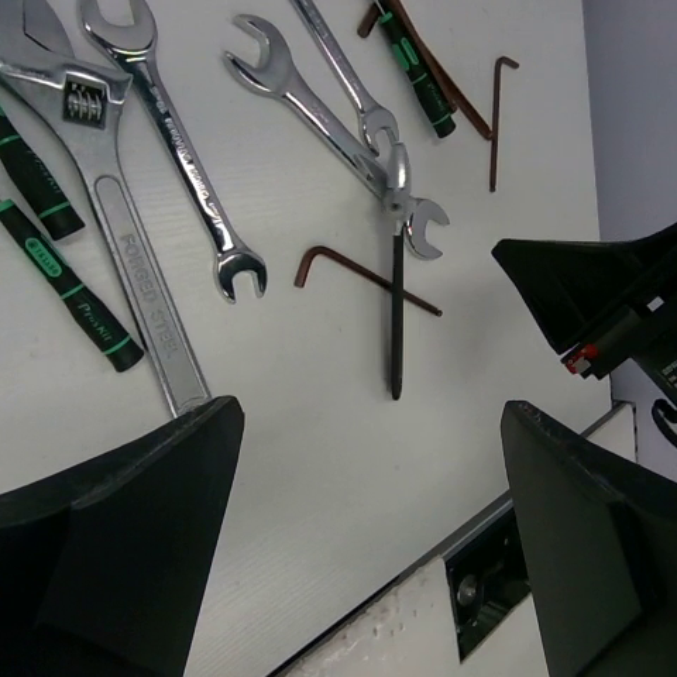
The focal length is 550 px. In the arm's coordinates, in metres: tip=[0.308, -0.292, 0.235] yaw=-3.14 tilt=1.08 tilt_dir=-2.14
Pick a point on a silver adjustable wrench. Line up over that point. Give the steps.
Silver adjustable wrench: at (23, 43)
Going straight down, the gripper lands at: (117, 365)
Error right in the image ≈ -0.040 m
Error up in the image ≈ 0.151 m
Image right, in the arm's axes = (cos(yaw), sin(yaw)) = (cos(-3.14), sin(-3.14)) = (-1.000, -0.002)
Image up, in the arm's axes = (-sin(yaw), cos(yaw)) = (0.002, -1.000)
Move = error right · image right + error up · image up = -0.040 · (-1.000, -0.002) + 0.151 · (0.002, -1.000) = (0.040, -0.151) m
New position = tip + move = (0.308, -0.292) + (0.040, -0.151) = (0.348, -0.443) m
Length of the move = √(0.040² + (-0.151)²) = 0.156 m
Lined up before the move (within 0.02 m)? 0.156 ≥ 0.02, so no
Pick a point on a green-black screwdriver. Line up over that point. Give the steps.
Green-black screwdriver: at (95, 318)
Going straight down, the gripper lands at: (117, 365)
Error right in the image ≈ -0.011 m
Error up in the image ≈ 0.025 m
Image right, in the arm's axes = (cos(yaw), sin(yaw)) = (cos(-3.14), sin(-3.14)) = (-1.000, -0.002)
Image up, in the arm's axes = (-sin(yaw), cos(yaw)) = (0.002, -1.000)
Move = error right · image right + error up · image up = -0.011 · (-1.000, -0.002) + 0.025 · (0.002, -1.000) = (0.011, -0.025) m
New position = tip + move = (0.308, -0.292) + (0.011, -0.025) = (0.319, -0.317) m
Length of the move = √(0.011² + (-0.025)²) = 0.027 m
Lined up before the move (within 0.02 m)? 0.027 ≥ 0.02, so no
